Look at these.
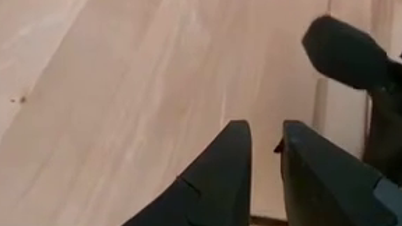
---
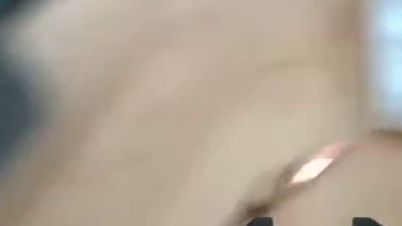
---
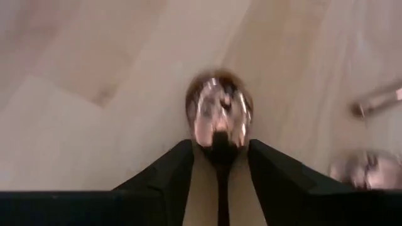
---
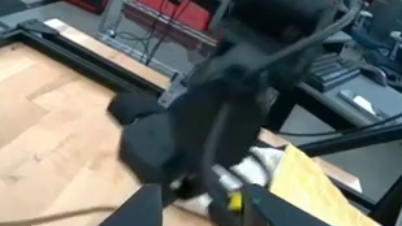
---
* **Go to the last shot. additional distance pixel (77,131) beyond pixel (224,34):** 10.9 inches
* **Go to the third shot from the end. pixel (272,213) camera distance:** 13.7 inches
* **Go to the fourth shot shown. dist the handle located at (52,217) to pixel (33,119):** 7.5 inches
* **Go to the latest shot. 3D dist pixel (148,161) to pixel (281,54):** 5.2 inches
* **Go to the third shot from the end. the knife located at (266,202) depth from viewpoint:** 14.0 inches
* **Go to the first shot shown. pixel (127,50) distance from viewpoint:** 12.6 inches
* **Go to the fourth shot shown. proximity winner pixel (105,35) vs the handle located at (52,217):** the handle located at (52,217)
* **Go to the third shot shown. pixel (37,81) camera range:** 3.4 inches
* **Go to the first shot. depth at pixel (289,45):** 14.8 inches
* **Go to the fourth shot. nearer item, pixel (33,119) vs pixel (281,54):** pixel (281,54)
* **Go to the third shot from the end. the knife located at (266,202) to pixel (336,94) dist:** 4.9 inches
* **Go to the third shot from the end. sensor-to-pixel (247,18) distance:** 19.3 inches
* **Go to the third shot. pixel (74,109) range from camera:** 3.4 inches
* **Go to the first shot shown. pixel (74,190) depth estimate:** 10.6 inches
